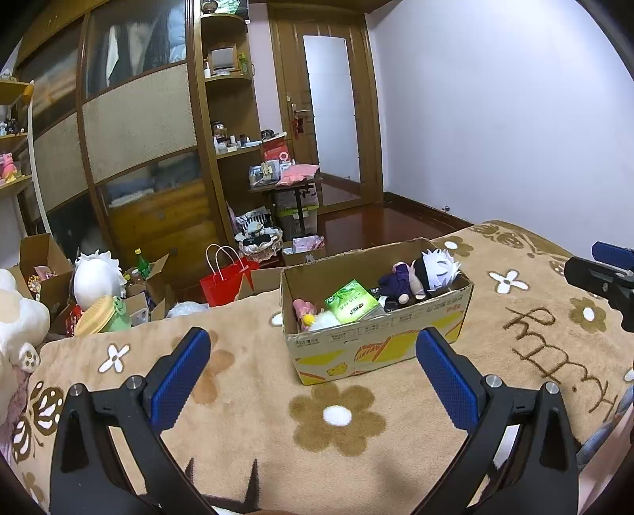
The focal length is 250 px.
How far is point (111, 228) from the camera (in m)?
1.038
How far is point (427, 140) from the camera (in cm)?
161.0
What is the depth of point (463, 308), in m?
0.280
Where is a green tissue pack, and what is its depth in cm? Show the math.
Pixel: (351, 303)
Endpoints: (335, 316), (367, 291)
Span in pixels = sqrt((367 - 335)^2 + (316 - 291)^2) = 41 px
Physical span: about 5.1 cm
Depth = focal length * physical span / span in pixels = 250 * 5.1 / 41 = 31.1 cm
